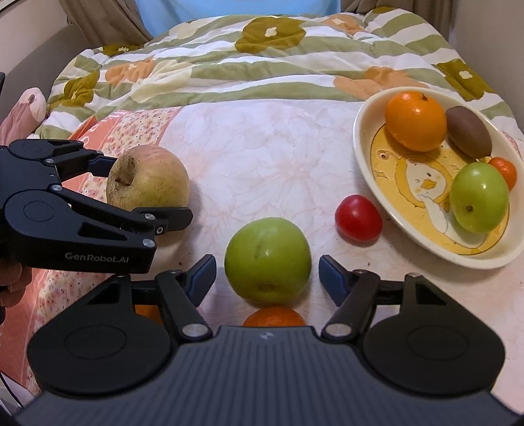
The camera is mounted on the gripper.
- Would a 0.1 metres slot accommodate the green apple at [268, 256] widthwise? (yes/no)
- yes
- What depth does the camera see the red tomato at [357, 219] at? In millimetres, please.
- Its depth is about 159 millimetres.
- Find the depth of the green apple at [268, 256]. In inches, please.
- The depth is 5.1 inches.
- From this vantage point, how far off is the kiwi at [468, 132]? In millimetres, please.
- It's about 169 millimetres away.
